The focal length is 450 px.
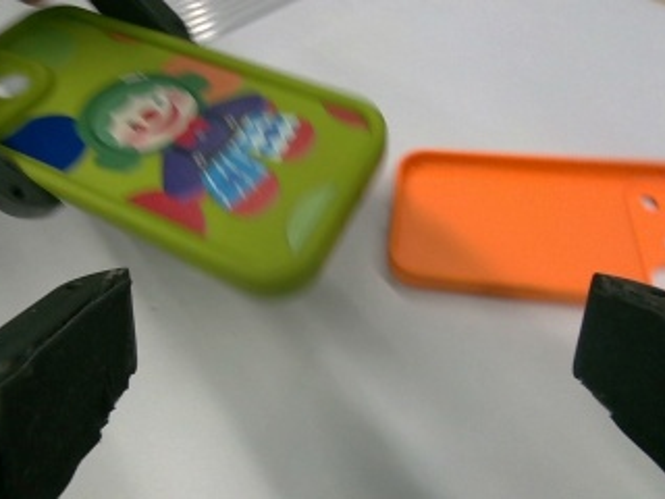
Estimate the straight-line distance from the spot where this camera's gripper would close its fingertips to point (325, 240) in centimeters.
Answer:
1.3

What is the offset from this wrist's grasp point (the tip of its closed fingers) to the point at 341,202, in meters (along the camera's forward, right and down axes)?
(0.013, -0.001, -0.019)

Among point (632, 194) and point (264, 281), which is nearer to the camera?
point (264, 281)

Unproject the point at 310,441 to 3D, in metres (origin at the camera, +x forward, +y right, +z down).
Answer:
(0.165, -0.008, 0.070)

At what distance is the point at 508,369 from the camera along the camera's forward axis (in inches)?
6.93

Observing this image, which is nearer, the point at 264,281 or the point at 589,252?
the point at 264,281

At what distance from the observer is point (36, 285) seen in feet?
0.682

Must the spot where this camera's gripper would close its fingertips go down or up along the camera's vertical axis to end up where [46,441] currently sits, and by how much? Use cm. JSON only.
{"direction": "down", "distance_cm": 1.8}

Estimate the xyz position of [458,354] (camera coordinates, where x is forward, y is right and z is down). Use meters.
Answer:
(0.180, 0.049, 0.041)

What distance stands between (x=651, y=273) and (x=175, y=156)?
7.61 inches

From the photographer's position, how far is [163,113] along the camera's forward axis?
0.143m

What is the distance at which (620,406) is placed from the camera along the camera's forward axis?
0.081m

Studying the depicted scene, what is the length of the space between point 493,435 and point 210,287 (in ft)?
0.422

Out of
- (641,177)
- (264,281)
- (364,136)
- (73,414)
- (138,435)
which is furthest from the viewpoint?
(641,177)

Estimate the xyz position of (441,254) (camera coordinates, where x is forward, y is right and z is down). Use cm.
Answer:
(20.4, 4.8, 0.2)

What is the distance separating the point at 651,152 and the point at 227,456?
24.3 centimetres

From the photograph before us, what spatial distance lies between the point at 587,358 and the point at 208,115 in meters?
0.122

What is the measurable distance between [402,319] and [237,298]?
7.2 centimetres

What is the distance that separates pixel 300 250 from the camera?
117 mm

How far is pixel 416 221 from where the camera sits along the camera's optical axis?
0.214 meters

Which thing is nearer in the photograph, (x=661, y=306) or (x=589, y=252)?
(x=661, y=306)

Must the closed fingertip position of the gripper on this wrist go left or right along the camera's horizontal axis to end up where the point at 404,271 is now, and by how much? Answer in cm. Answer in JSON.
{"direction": "right", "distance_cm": 2.7}

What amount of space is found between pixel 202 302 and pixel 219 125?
88 mm

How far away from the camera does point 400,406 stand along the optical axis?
17.1 cm

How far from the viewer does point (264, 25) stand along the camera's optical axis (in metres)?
0.317

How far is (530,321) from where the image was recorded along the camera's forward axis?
0.186 m

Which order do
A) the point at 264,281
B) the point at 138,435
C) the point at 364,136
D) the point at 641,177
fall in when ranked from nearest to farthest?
1. the point at 264,281
2. the point at 364,136
3. the point at 138,435
4. the point at 641,177
